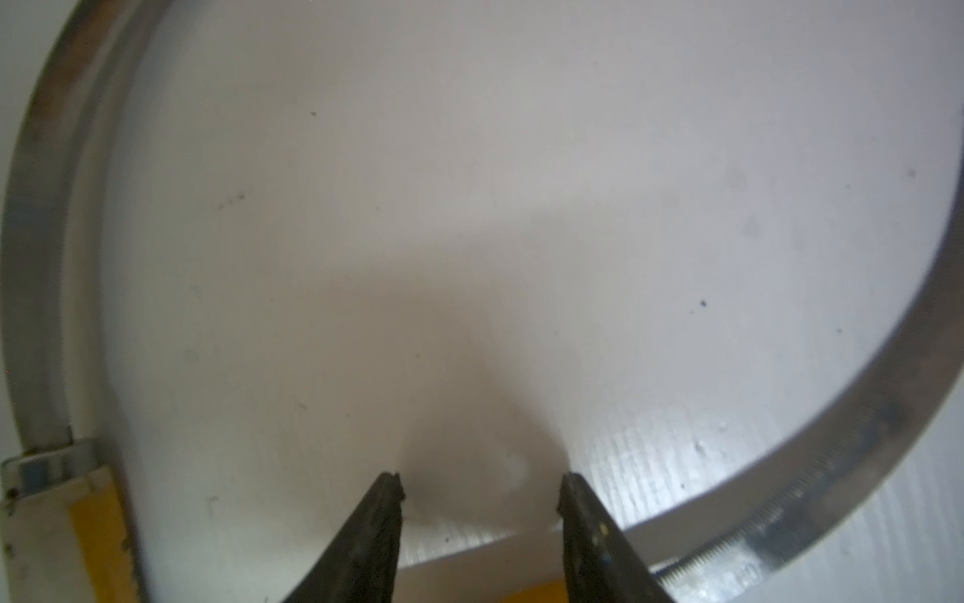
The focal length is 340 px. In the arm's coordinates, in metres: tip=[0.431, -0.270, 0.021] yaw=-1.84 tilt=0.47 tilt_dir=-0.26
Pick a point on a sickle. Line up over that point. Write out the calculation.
Sickle: pixel (861, 449)
Spot straight below the gripper: (481, 485)
Gap right in the image ≈ 0.105 m
Gap up in the image ≈ 0.011 m
Image right, in the arm's axes = (cos(yaw), sin(yaw)) = (cos(-1.84), sin(-1.84)) = (-0.266, -0.964)
Image up, in the arm's axes = (-sin(yaw), cos(yaw)) = (0.964, -0.266)
Move = gap right × image right + gap up × image up = 0.105 × (-0.266, -0.964) + 0.011 × (0.964, -0.266) = (-0.017, -0.104) m
Target = tip + move = (0.431, -0.270) + (-0.017, -0.104) = (0.414, -0.374) m
Distance to move = √((-0.017)² + (-0.104)²) = 0.105 m
Lined up before moving (within 0.02 m)? 0.105 ≥ 0.02, so no
